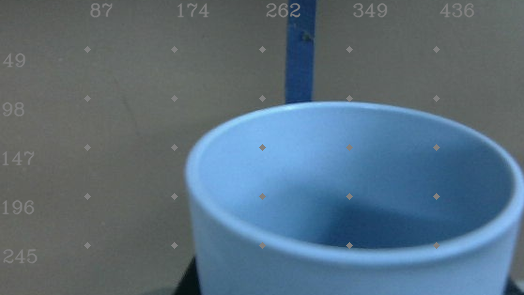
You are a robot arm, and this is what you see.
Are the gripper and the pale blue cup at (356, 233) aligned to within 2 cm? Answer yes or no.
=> yes
